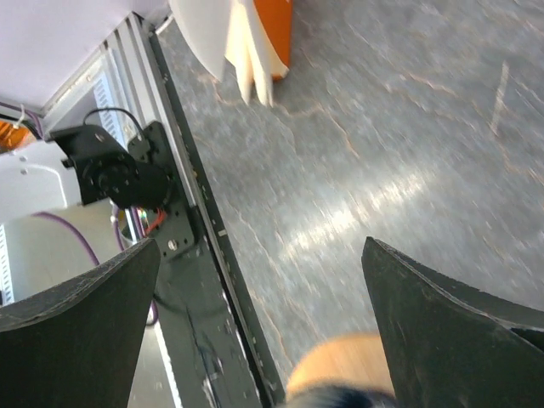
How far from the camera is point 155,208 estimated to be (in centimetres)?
48.7

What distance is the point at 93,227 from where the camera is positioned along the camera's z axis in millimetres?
585

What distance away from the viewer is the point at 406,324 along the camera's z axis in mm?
106

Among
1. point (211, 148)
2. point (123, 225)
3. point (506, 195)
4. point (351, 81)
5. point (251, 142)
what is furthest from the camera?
point (123, 225)

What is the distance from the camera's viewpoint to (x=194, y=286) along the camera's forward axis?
0.467 metres

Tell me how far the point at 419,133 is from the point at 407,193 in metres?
0.059

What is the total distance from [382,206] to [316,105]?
0.136 metres

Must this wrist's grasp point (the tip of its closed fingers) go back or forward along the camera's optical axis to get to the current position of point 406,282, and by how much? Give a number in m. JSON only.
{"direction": "back", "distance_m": 0.044}

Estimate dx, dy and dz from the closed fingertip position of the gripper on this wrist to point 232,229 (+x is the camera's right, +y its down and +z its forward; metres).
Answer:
(-0.044, 0.013, 0.302)

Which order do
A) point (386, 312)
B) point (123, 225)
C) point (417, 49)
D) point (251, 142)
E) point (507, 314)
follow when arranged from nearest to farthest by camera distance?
point (507, 314) < point (386, 312) < point (417, 49) < point (251, 142) < point (123, 225)

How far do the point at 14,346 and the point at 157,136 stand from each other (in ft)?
1.613

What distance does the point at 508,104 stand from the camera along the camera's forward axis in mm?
320

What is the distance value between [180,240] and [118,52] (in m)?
0.354

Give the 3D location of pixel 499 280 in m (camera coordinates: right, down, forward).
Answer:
(0.191, 0.065, 0.309)

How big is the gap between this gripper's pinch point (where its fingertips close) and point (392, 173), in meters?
0.251

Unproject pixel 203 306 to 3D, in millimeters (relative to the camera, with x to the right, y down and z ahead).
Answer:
(-85, 128, 455)

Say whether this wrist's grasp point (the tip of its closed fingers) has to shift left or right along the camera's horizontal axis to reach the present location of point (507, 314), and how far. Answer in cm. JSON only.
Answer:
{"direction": "right", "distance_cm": 5.3}

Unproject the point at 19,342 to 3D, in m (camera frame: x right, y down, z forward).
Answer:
(-0.045, 0.025, 0.064)

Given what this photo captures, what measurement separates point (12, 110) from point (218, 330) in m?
0.565

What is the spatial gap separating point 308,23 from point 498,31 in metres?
0.198

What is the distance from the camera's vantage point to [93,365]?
0.301 feet

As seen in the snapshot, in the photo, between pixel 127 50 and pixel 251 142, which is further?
pixel 127 50

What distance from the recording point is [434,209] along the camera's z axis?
1.115 feet

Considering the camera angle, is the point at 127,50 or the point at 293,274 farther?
the point at 127,50

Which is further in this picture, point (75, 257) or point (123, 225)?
point (75, 257)

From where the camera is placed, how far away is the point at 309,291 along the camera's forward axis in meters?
0.392

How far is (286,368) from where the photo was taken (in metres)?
0.394
